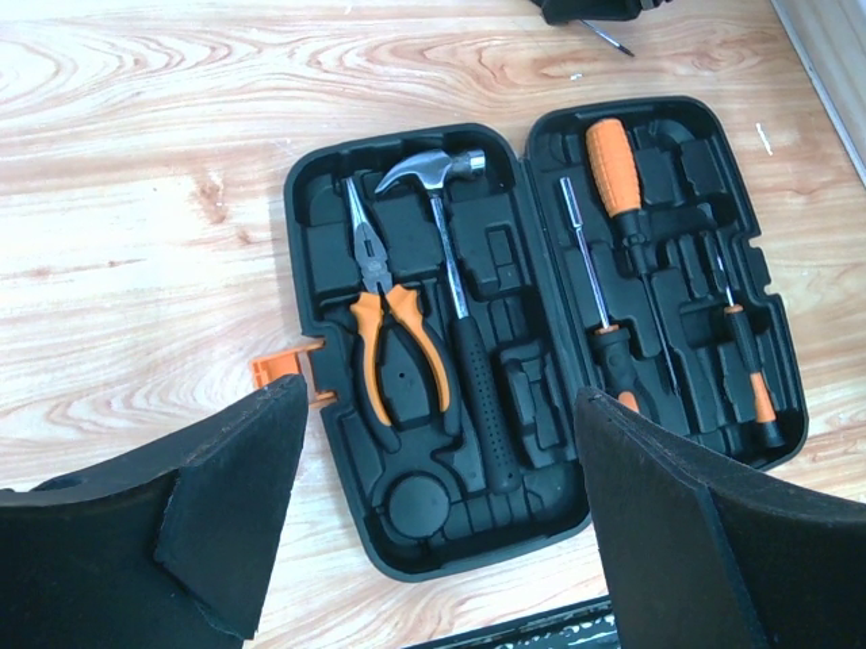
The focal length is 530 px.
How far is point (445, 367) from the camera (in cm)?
30.4
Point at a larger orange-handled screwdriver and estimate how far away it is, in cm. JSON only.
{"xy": [612, 158], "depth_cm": 34.1}
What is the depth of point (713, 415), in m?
0.336
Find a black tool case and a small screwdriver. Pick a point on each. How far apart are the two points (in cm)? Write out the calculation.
Black tool case: pixel (430, 521), depth ~ 30.3 cm
Small screwdriver: pixel (735, 317), depth ~ 34.6 cm
Difference in the image plane ~ 23.3 cm
Depth difference = 34.6 - 30.3 = 4.3 cm
Straight-line distance = sqrt(difference in the image plane**2 + depth difference**2) = sqrt(23.3**2 + 4.3**2) = 23.7 cm
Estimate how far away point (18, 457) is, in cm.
28.6
